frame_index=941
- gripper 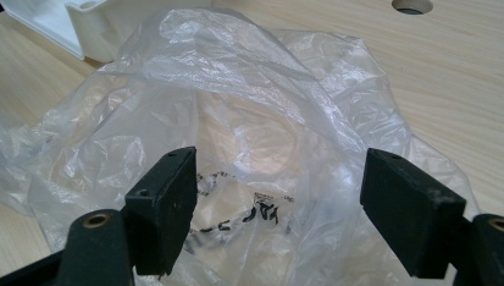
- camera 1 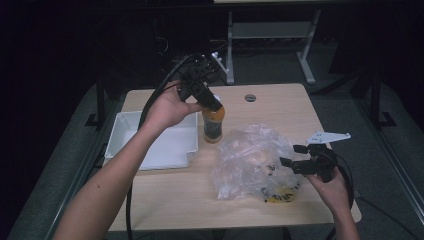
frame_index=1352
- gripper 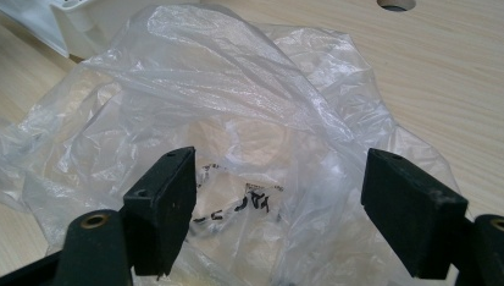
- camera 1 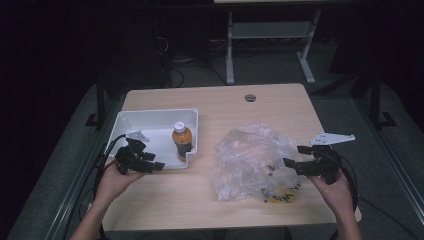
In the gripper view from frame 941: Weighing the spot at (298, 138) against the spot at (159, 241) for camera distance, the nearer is the spot at (159, 241).
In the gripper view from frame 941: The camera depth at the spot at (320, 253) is 15.8 cm.
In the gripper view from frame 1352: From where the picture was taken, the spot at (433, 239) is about 6.6 cm away.
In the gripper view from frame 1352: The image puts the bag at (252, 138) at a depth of 23.5 cm.
